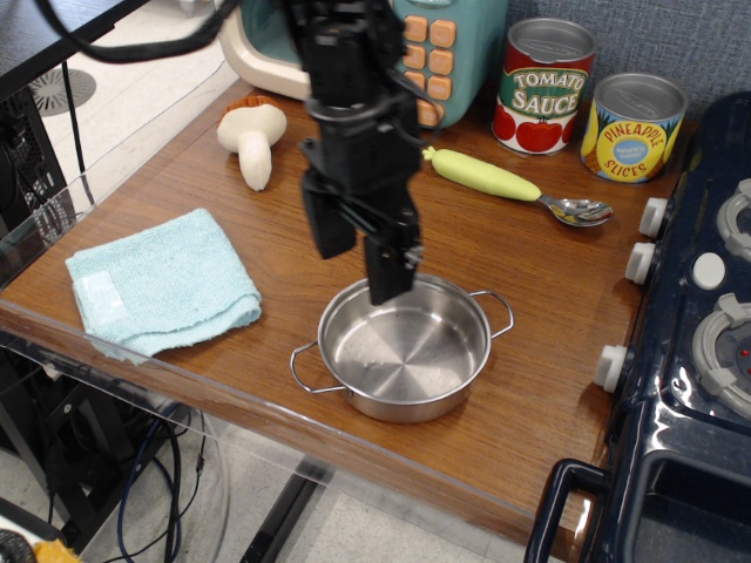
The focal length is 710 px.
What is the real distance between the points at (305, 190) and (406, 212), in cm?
8.3
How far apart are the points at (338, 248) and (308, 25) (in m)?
0.143
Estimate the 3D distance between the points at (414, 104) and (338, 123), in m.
0.042
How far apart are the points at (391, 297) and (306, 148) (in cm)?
9.7
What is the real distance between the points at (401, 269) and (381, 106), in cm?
9.0
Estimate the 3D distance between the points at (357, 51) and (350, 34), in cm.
0.8
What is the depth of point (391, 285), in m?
0.388
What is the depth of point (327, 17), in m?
0.335
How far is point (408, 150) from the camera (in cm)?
37.0
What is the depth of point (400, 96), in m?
0.349
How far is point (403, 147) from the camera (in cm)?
36.6
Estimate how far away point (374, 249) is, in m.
0.358
